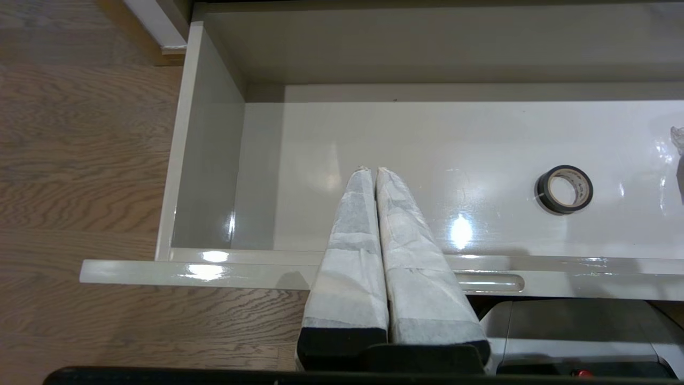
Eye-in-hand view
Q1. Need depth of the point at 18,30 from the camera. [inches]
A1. ~39 inches.

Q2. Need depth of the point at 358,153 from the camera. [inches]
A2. ~20 inches.

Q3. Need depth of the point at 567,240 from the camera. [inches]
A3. ~18 inches.

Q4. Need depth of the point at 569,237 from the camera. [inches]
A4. ~18 inches.

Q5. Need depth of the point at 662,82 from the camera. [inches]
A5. ~20 inches.

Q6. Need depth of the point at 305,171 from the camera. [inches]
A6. ~20 inches.

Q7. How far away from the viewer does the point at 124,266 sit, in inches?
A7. ~11 inches.

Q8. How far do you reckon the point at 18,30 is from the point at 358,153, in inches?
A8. ~45 inches.

